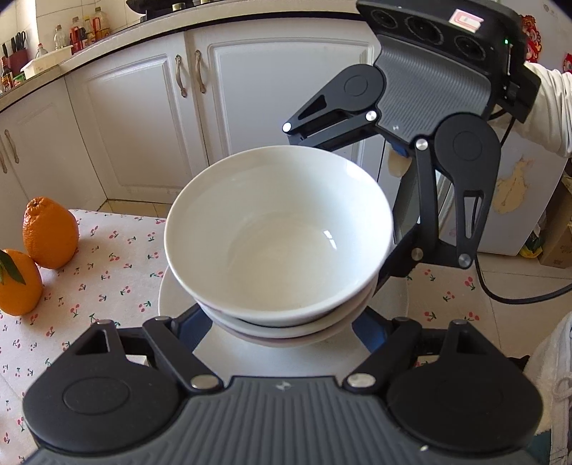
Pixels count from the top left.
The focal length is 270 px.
1. how far between the spot at pixel x=307, y=149 and the stacked white bowls seen at x=279, y=235
54 mm.
2. Depth estimate for the stacked white bowls seen at x=279, y=235, please.
159 mm.
3. Would the spot at pixel x=255, y=202 be farther from the viewpoint than the spot at pixel x=83, y=221?
No.
4. Give an estimate of the distance between the spot at pixel x=105, y=170 and the spot at pixel x=494, y=204.
1634 mm.
